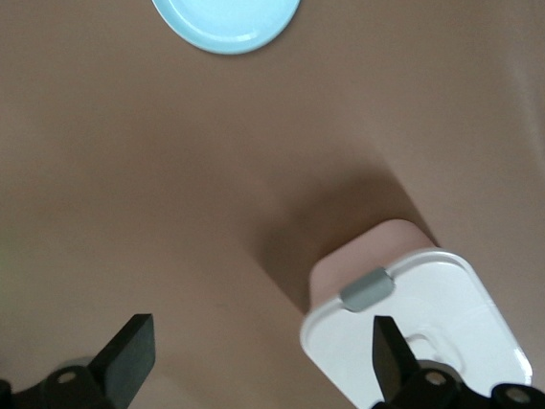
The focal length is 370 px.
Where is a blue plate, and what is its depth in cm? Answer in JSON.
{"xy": [223, 0], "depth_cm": 44.4}
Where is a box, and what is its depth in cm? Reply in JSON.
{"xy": [456, 297], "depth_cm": 46.0}
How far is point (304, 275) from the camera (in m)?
0.622
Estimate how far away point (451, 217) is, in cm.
58.9
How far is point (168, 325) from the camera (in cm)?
65.3
